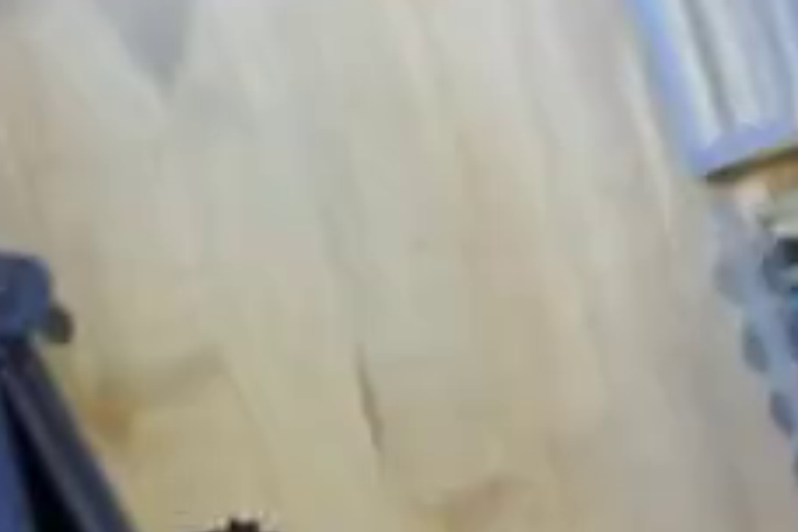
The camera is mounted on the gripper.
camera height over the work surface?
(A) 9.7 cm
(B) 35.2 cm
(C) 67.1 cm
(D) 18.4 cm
B
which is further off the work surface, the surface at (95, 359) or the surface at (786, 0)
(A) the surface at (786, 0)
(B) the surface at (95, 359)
A
